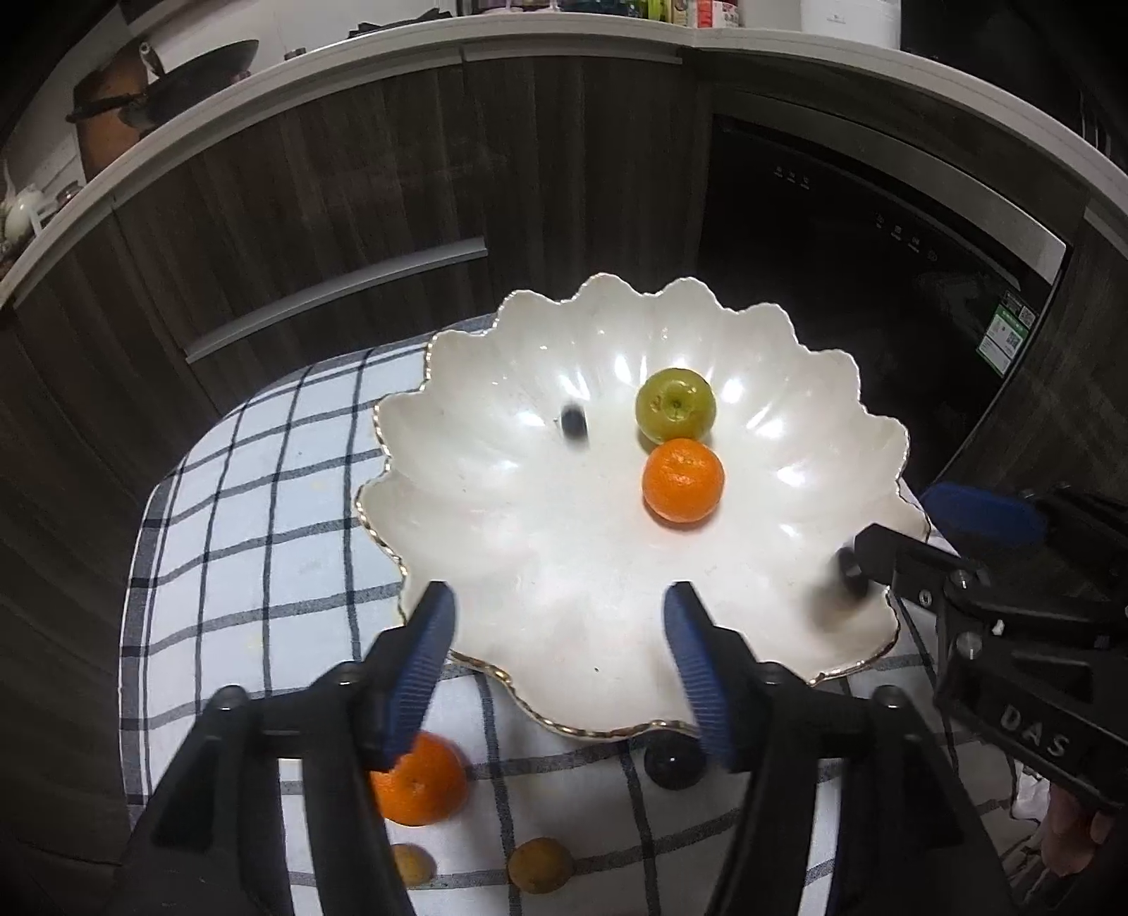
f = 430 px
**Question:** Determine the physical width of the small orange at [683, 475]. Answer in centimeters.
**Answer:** ~4.2 centimeters

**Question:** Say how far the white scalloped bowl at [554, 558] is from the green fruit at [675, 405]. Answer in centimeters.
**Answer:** ~10.6 centimeters

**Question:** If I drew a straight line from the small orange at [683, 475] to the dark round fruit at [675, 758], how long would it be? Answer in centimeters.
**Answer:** ~13.4 centimeters

